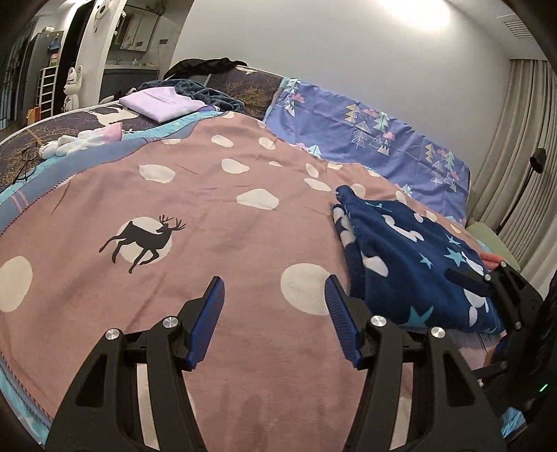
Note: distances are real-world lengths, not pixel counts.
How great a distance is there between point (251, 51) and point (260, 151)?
1117 millimetres

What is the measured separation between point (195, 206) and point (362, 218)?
0.245 metres

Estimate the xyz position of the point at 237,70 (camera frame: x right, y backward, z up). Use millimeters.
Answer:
(-248, -1091, 997)

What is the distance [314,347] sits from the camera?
161 millimetres

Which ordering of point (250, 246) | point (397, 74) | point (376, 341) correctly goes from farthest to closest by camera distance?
point (397, 74) > point (250, 246) > point (376, 341)

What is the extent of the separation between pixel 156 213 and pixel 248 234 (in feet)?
0.417

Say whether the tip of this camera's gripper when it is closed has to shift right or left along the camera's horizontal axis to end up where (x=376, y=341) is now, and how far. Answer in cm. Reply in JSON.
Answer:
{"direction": "right", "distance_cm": 3.9}

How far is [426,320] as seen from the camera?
17.7 centimetres

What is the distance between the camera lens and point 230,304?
179mm

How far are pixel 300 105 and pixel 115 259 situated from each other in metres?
1.247

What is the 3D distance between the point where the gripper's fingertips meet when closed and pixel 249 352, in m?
0.069

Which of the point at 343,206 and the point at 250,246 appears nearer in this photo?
the point at 250,246

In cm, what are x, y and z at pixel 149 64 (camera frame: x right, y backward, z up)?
(-202.8, -223.1, 260.1)

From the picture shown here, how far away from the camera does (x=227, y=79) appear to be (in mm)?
1101

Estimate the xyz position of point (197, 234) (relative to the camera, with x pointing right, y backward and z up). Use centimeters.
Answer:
(-9.5, -24.7, -1.1)

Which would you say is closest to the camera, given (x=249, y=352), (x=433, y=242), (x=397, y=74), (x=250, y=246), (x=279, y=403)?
(x=279, y=403)

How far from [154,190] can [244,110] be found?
100.8 cm

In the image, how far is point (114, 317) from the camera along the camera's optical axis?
0.125 meters

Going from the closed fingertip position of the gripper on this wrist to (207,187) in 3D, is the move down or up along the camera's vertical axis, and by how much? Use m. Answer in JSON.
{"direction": "up", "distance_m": 0.101}

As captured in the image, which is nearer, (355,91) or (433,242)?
(433,242)

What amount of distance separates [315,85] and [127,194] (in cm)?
137.2

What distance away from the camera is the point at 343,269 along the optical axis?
0.841 ft

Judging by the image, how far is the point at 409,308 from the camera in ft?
0.604

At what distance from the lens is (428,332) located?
0.061 meters

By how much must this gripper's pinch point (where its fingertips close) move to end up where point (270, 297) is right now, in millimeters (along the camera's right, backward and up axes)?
(-5, -66, -34)

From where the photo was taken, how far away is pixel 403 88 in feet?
3.469

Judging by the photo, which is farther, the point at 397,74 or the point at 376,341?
the point at 397,74
